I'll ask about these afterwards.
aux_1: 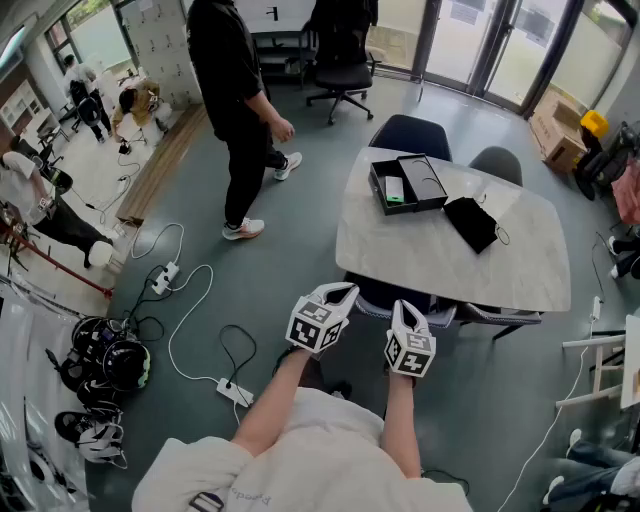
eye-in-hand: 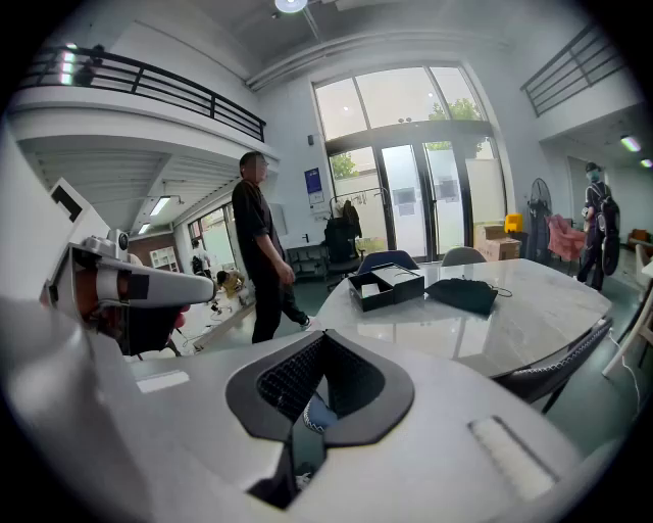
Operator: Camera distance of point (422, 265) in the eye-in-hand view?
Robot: 8.7 feet
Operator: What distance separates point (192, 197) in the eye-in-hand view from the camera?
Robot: 10.5 feet
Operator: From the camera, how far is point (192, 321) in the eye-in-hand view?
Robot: 8.1 feet
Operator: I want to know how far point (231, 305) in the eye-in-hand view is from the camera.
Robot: 9.0 feet
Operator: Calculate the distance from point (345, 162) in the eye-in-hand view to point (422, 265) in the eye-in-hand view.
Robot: 8.1 feet
